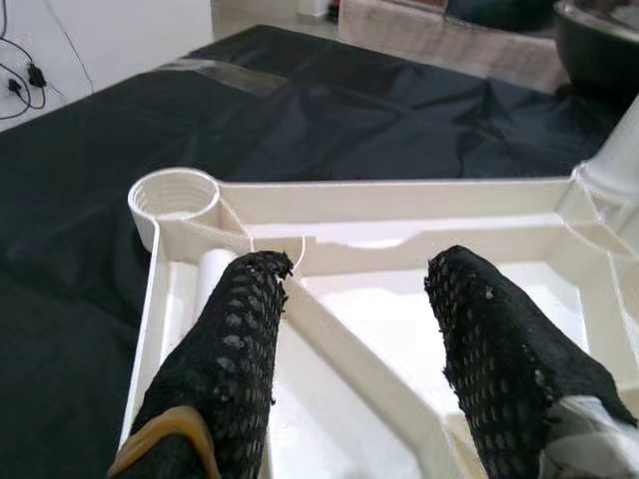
In camera coordinates, the empty socket near (176, 195) has a depth of 10.5 inches.
From the viewpoint of this photo, pixel (227, 282) is 3.1 inches away.
Comparing pixel (19, 155) with pixel (87, 404), the object at greater depth is pixel (19, 155).
In the real scene, pixel (570, 295) and the empty socket near (176, 195) are separated by 10.1 inches, point to point.
